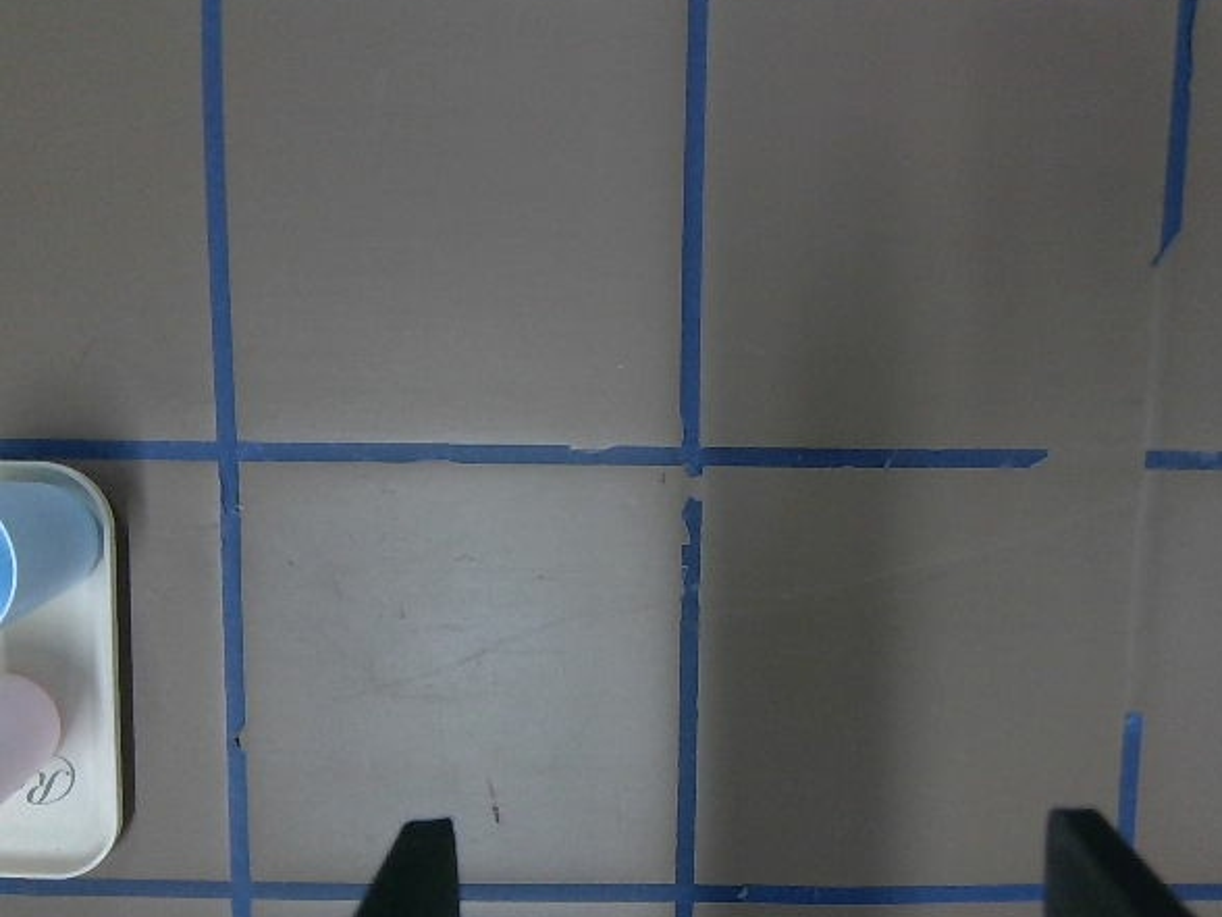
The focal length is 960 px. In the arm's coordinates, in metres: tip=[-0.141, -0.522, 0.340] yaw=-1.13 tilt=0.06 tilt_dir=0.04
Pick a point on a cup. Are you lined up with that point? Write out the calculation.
Cup: at (48, 527)
Where the gripper would land: (684, 557)
Offset right in the image: about -0.303 m
Offset up in the image: about 0.028 m
Image right, in the arm's axes = (cos(yaw), sin(yaw)) = (cos(-1.13), sin(-1.13)) = (0.427, -0.904)
Image up, in the arm's axes = (-sin(yaw), cos(yaw)) = (0.904, 0.427)
Move = offset right * image right + offset up * image up = -0.303 * (0.427, -0.904) + 0.028 * (0.904, 0.427) = (-0.104, 0.286) m
Goal = tip + move = (-0.141, -0.522) + (-0.104, 0.286) = (-0.245, -0.236) m
Length of the move = sqrt((-0.104)^2 + 0.286^2) = 0.304 m
Lined up (within 0.02 m)? 0.304 >= 0.02, so no
